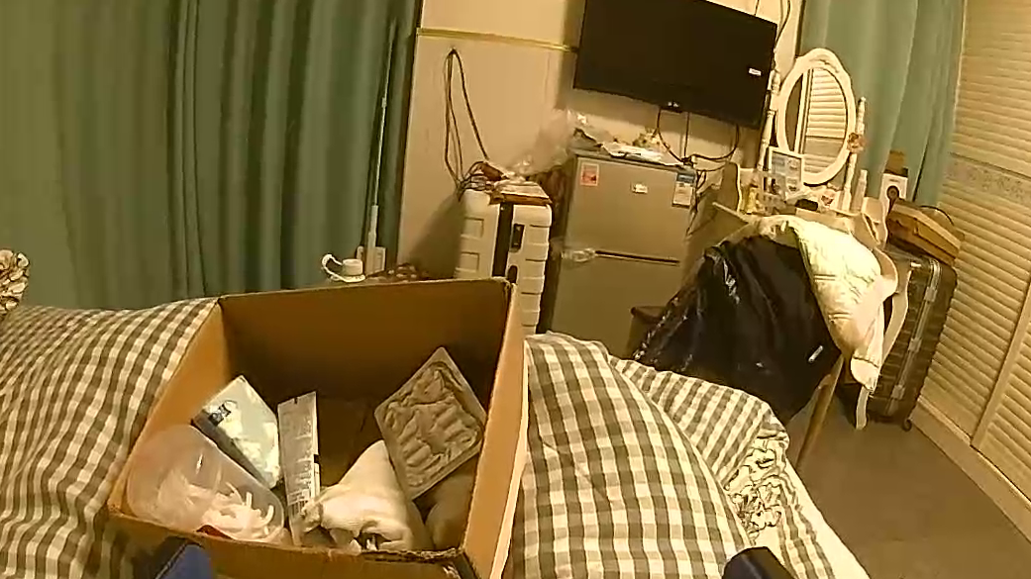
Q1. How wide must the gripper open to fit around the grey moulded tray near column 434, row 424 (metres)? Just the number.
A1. 0.066

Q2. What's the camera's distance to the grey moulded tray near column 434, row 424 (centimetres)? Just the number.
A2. 36.4

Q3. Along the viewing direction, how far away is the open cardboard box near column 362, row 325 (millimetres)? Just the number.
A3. 402

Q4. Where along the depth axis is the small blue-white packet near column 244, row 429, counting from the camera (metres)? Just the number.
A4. 0.379

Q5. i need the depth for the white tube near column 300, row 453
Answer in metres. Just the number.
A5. 0.383

